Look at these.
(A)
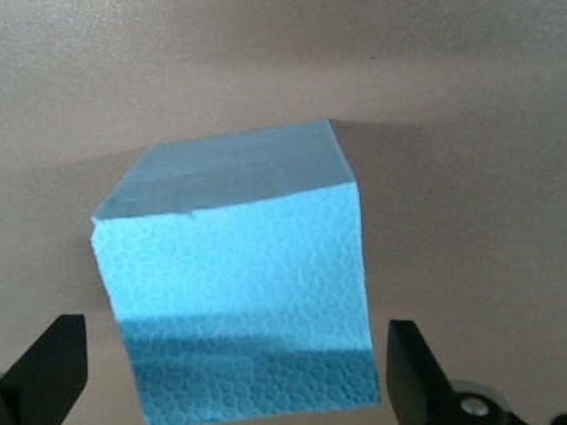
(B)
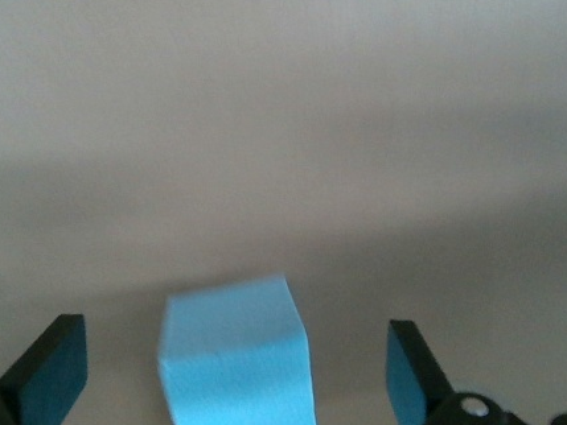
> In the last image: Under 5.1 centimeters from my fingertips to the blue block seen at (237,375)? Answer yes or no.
yes
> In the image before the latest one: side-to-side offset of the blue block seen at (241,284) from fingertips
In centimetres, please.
Something like 0.4 centimeters to the right.
